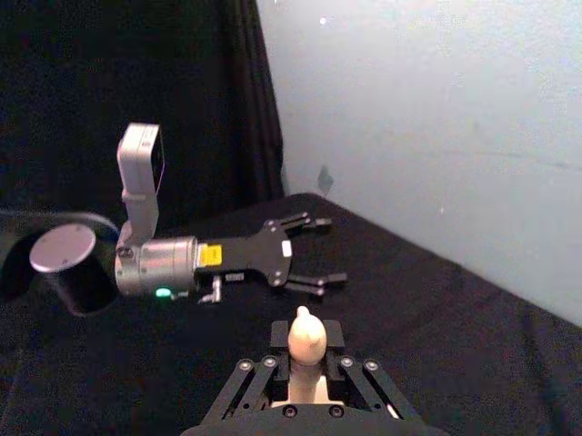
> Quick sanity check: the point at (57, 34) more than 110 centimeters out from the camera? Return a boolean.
False
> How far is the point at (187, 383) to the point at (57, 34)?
Approx. 74.5 centimeters.
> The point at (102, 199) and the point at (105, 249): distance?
Approx. 58.6 centimeters.
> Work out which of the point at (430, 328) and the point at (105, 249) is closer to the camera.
The point at (105, 249).
